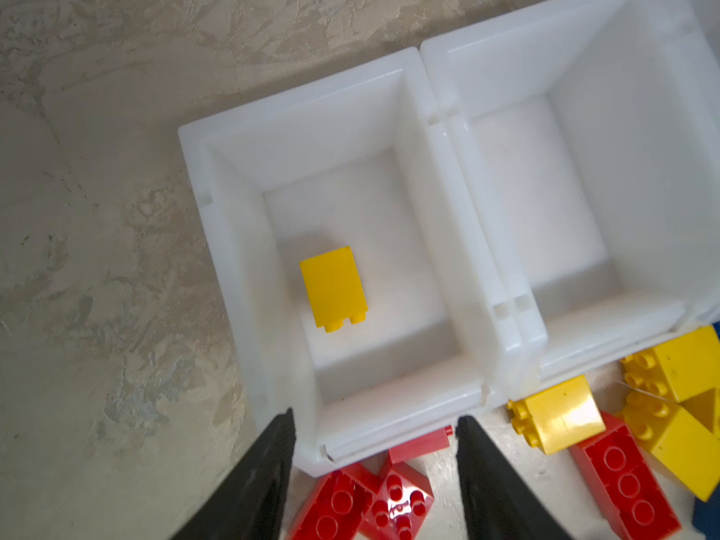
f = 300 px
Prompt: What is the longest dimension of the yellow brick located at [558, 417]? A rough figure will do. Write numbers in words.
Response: five centimetres

